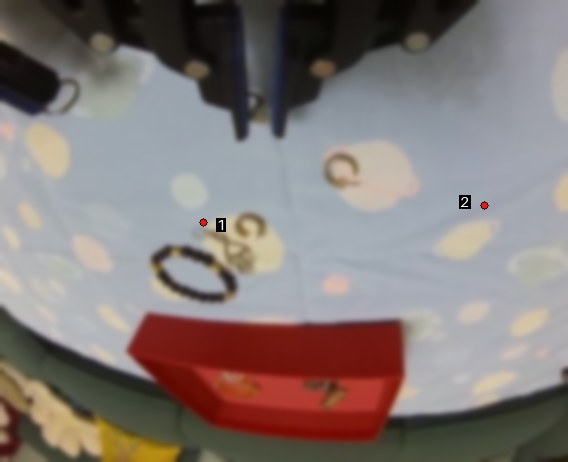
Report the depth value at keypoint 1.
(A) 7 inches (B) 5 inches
(A)
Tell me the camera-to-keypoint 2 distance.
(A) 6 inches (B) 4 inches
(A)
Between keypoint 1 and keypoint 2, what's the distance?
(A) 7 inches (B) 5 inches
(A)
